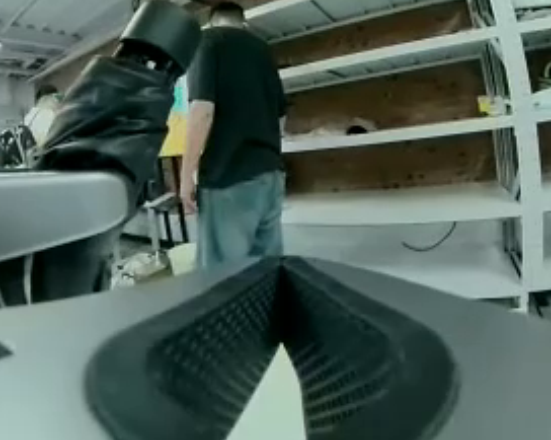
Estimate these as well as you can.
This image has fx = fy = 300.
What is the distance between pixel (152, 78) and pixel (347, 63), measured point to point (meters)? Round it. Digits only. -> 1.5
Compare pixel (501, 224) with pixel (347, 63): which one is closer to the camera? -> pixel (347, 63)
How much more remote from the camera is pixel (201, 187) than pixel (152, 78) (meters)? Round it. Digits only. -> 1.0
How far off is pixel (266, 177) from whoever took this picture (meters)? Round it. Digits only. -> 1.2
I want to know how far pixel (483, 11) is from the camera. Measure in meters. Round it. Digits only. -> 1.3
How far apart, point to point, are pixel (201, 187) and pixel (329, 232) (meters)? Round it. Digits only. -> 1.4
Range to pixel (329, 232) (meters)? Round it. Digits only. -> 2.3
